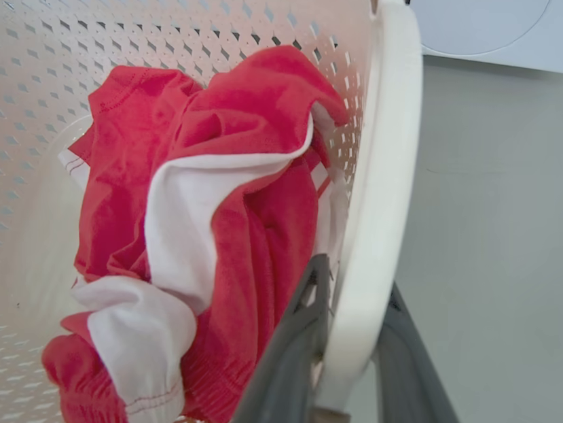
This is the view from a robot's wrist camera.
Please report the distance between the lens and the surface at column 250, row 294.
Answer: The distance between the lens and the surface at column 250, row 294 is 13.6cm.
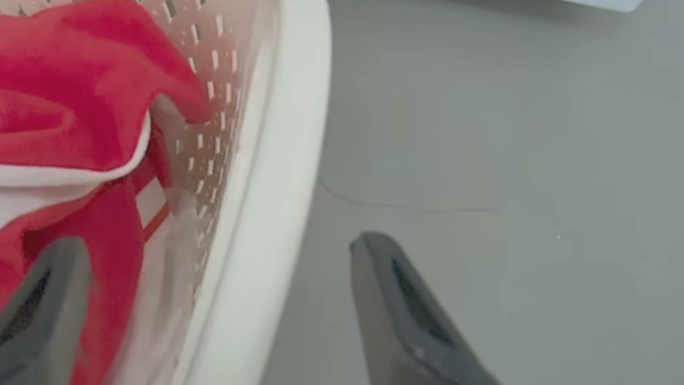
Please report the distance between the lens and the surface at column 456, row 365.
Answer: The distance between the lens and the surface at column 456, row 365 is 8.4cm.
